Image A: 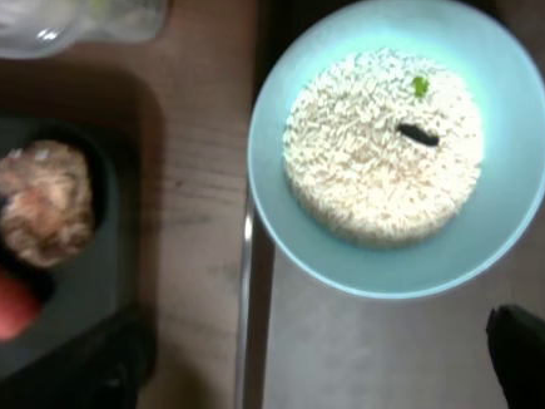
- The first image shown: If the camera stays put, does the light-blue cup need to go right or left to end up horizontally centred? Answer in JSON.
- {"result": "left"}
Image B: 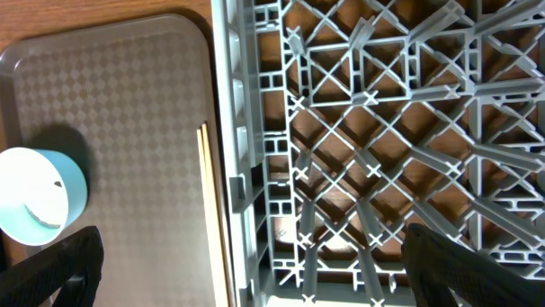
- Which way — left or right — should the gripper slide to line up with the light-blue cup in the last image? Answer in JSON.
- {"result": "left"}
